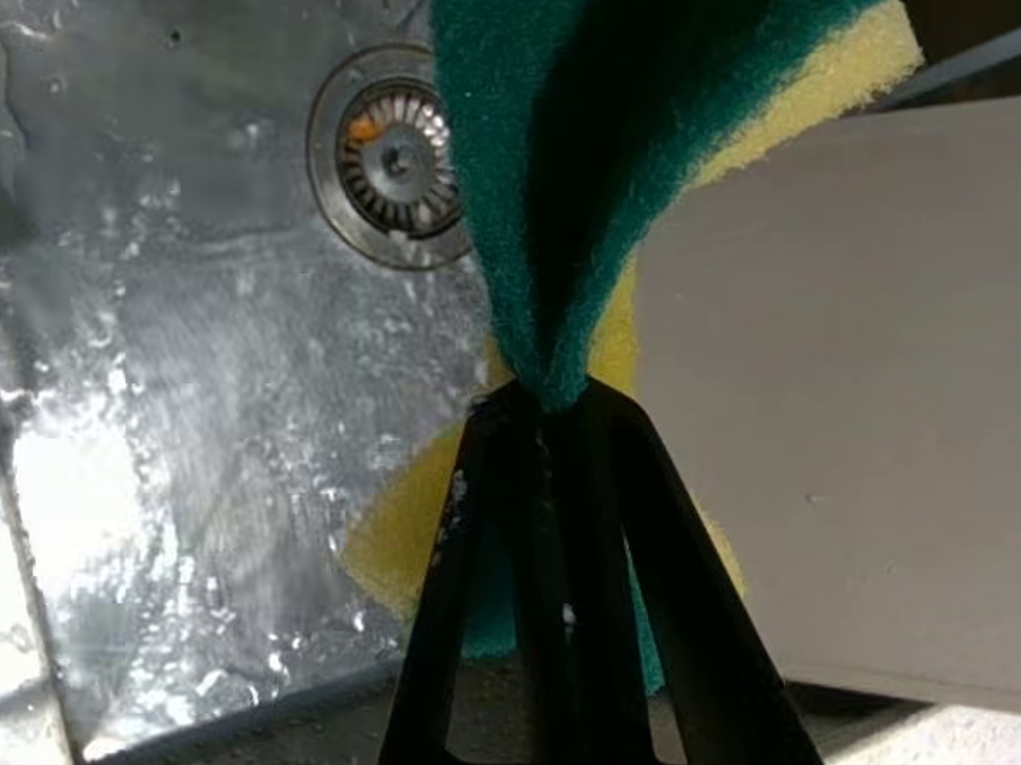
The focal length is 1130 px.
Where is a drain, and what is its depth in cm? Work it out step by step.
Pixel: (382, 171)
Opposite edges: (360, 52), (400, 266)
Apparent size = √((400 − 360)² + (266 − 52)²) = 218 px
Real size ≈ 11.4 cm
Distance from the camera = focal length × real size / apparent size = 1130 × 11.4 / 218 = 59.1 cm
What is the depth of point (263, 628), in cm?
56.8
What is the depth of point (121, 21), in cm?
52.7
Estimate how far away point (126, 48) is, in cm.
52.9
